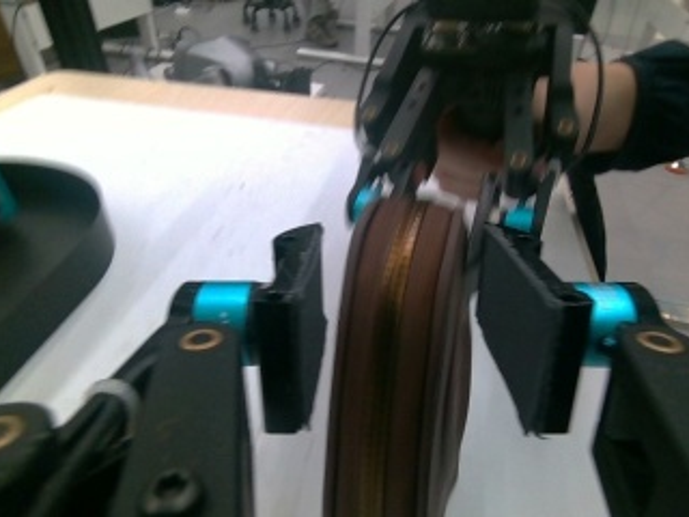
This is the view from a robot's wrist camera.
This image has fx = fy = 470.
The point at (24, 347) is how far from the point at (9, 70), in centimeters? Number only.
223.6
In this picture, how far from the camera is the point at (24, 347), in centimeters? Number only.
22.3
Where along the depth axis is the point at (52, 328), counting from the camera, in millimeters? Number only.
238
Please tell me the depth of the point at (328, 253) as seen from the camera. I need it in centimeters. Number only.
29.6
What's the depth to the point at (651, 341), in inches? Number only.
2.8
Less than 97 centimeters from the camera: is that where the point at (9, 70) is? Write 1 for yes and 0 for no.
0
